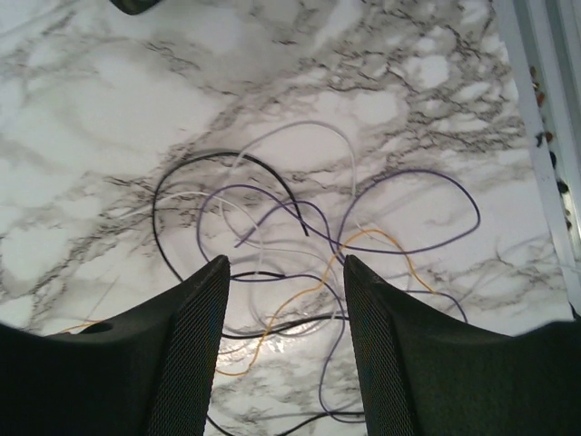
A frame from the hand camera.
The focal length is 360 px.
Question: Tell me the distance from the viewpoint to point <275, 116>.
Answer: about 0.256 m

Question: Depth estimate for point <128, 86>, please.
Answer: about 0.255 m

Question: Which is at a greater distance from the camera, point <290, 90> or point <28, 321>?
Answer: point <28, 321>

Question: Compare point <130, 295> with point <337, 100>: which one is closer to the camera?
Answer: point <337, 100>

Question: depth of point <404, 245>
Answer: about 0.275 m

